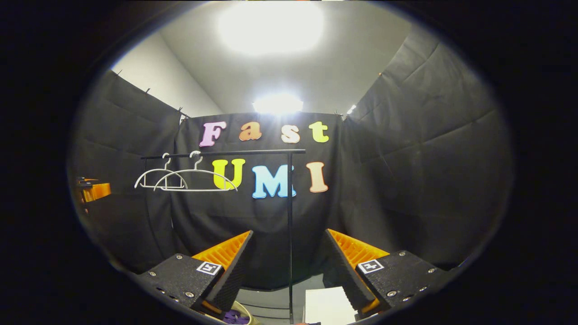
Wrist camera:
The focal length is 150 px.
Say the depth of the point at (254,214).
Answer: It's roughly 104.1 centimeters from the lens.
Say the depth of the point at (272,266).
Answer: It's roughly 95.1 centimeters from the lens.
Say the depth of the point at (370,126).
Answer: It's roughly 82.4 centimeters from the lens.
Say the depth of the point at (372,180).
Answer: It's roughly 80.0 centimeters from the lens.
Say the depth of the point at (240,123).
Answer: It's roughly 135.8 centimeters from the lens.
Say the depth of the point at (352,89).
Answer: It's roughly 251.7 centimeters from the lens.
